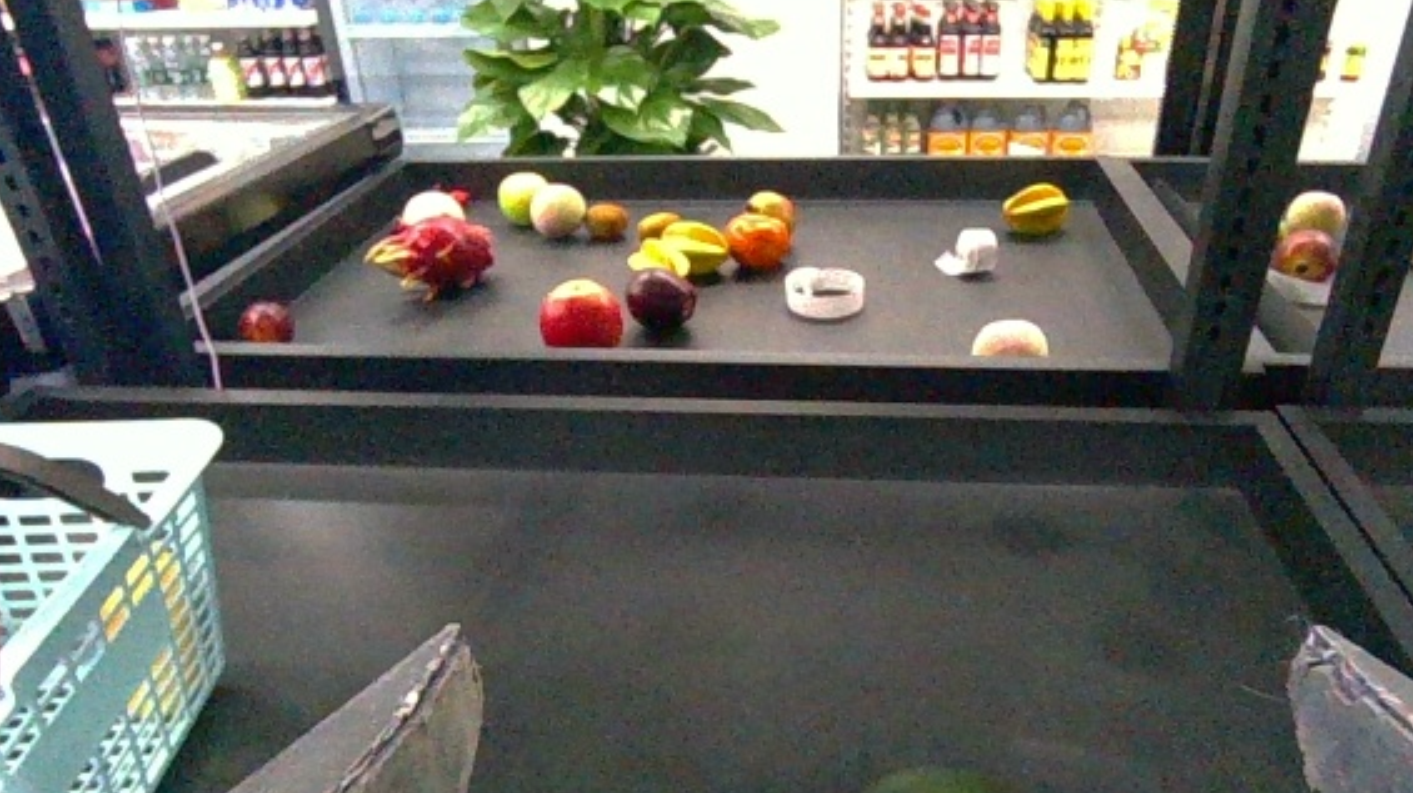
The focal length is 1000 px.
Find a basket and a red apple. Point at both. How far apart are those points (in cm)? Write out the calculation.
Basket: at (111, 659), depth ~ 53.9 cm
Red apple: at (583, 316), depth ~ 110.5 cm
Difference across the image ~ 29.0 cm
Depth difference = 110.5 - 53.9 = 56.6 cm
Total distance = sqrt(difference across the image**2 + depth difference**2) = sqrt(29.0**2 + 56.6**2) = 63.6 cm
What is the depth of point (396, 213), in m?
1.59
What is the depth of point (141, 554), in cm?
56.3
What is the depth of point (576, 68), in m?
2.35
